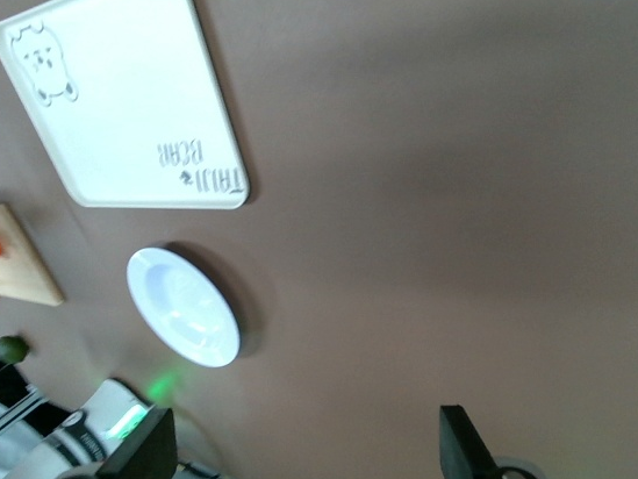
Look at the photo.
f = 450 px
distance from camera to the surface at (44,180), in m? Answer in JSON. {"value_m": 0.788}
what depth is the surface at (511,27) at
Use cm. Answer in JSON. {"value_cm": 32.4}
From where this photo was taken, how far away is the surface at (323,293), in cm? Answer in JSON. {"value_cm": 56.4}
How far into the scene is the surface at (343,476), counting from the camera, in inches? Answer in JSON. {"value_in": 29.8}
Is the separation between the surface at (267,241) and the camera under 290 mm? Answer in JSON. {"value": false}
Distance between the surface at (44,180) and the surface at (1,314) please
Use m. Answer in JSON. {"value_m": 0.740}
